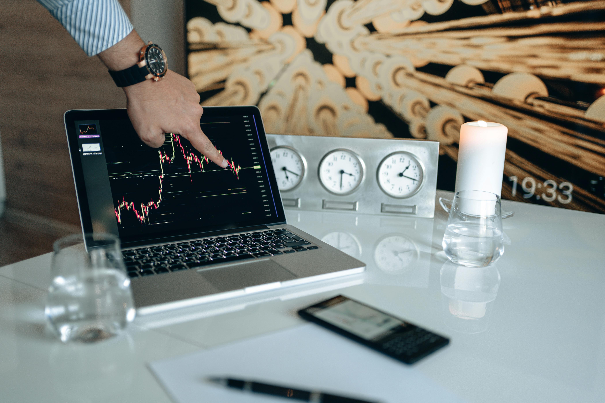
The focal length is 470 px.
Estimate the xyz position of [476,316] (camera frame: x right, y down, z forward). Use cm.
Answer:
(24, 16, 65)

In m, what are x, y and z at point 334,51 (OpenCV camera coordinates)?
(0.10, -0.48, 1.51)

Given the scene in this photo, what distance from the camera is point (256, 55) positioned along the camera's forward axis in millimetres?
1594

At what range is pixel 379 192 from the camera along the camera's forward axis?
3.75 feet

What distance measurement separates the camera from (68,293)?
0.54 meters

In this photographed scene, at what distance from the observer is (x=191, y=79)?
1653 mm

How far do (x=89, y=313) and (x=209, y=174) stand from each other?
0.47 m

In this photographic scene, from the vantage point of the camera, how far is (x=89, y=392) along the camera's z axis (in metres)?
0.48

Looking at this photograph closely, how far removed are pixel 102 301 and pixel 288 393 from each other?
0.80 ft

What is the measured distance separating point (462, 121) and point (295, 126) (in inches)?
21.4

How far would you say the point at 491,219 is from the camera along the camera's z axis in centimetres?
81

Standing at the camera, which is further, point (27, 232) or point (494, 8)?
point (27, 232)

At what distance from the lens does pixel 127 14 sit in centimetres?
188

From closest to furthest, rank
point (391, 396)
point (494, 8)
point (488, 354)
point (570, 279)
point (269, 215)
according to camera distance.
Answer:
point (391, 396) → point (488, 354) → point (570, 279) → point (269, 215) → point (494, 8)

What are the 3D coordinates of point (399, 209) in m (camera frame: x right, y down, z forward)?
(0.23, 0.02, 1.14)

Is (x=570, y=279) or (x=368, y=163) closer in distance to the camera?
(x=570, y=279)

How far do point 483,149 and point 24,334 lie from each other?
3.05 ft

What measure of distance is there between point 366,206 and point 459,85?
498 mm

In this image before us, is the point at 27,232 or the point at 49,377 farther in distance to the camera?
the point at 27,232

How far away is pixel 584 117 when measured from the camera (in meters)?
1.24

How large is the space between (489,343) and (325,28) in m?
1.18

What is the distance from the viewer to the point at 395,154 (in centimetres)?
112

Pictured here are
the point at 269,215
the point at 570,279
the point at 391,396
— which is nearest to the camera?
the point at 391,396
